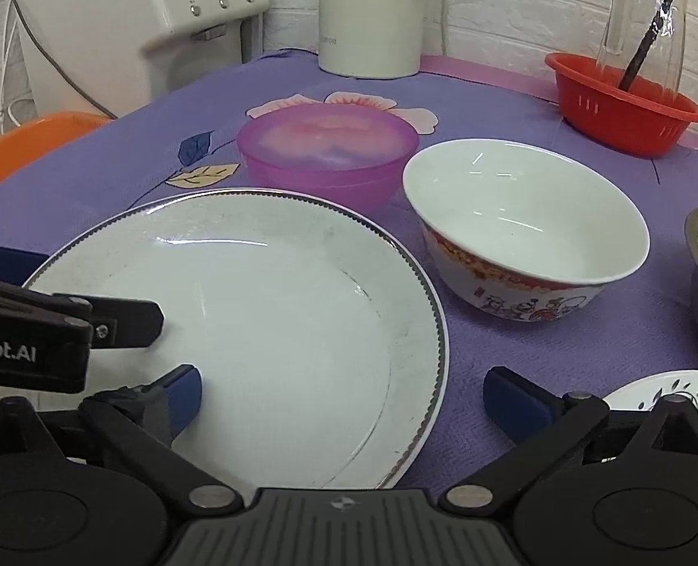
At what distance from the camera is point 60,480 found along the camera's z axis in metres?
0.05

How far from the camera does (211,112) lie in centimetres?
37.4

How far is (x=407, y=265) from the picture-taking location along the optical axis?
0.506ft

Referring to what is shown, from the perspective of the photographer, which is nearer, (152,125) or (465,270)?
(465,270)

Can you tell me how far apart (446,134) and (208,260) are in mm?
243

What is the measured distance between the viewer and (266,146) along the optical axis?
24.4 centimetres

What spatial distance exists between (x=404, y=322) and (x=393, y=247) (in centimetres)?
3.0

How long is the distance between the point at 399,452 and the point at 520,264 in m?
0.13

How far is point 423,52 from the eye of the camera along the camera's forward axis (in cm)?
54.5

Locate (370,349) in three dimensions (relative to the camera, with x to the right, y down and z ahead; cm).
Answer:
(0.7, 2.3, 14.8)

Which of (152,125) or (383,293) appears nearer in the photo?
(383,293)

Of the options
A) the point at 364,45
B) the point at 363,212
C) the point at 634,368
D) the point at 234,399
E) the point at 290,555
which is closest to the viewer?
the point at 290,555

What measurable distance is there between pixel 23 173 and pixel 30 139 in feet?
1.31

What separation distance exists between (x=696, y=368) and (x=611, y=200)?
95 millimetres

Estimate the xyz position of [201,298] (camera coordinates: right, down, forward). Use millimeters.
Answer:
(-59, 7, 170)

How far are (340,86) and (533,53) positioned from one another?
0.886 ft

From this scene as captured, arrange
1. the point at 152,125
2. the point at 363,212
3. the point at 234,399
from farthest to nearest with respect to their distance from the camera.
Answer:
the point at 152,125
the point at 363,212
the point at 234,399

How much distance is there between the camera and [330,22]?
1.470 feet

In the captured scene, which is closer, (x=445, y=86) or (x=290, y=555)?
(x=290, y=555)

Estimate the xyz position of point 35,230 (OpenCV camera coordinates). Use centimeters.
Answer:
(-20.5, -3.2, 23.3)

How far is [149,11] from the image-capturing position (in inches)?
16.46

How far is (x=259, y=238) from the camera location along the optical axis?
0.604 feet

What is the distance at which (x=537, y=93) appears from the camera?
1.509 ft
